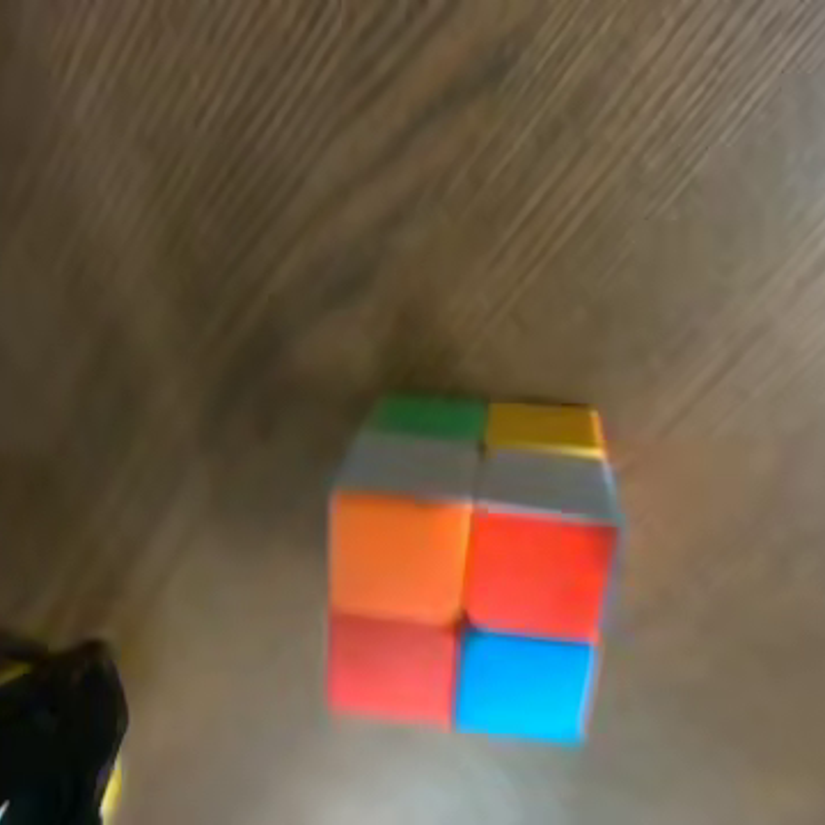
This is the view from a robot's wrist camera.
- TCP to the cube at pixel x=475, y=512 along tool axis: 3.3 cm.
